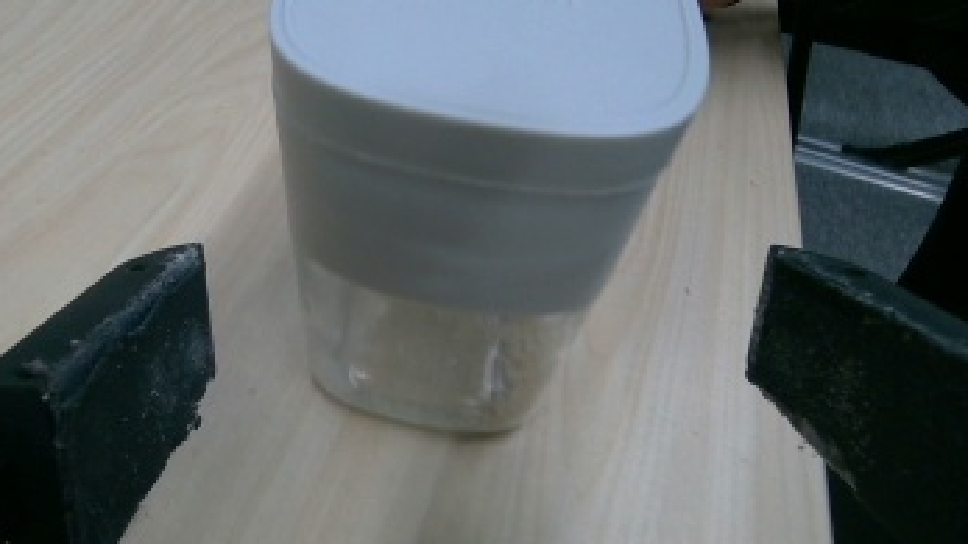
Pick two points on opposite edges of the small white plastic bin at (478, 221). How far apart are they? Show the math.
Physical size ≈ 6.6 cm
Opposite edges: (285, 164), (662, 164)
Size in the image = 662 − 285 = 377 px
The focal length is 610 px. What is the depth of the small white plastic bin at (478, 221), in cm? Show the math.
Distance = focal length × physical size ÷ size in the image = 610 × 6.6 ÷ 377 = 10.7 cm
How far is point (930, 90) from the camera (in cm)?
140.2
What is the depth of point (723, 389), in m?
0.19
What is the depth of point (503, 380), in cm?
15.3
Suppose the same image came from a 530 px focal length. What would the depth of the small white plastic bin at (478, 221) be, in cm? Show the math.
Distance = focal length × physical size ÷ size in the image = 530 × 6.6 ÷ 377 = 9.3 cm
